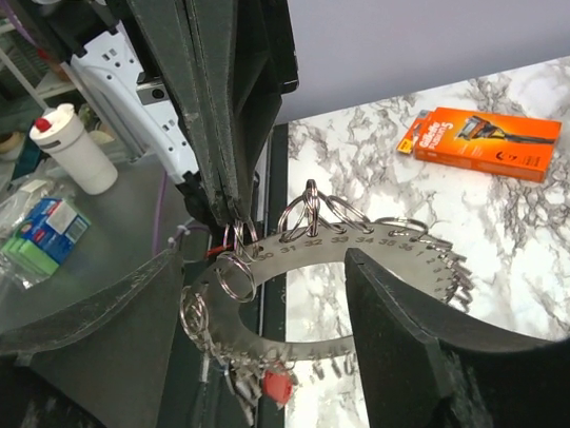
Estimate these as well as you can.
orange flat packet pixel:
(482, 141)
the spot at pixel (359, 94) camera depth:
79 centimetres
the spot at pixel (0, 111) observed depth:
272 centimetres
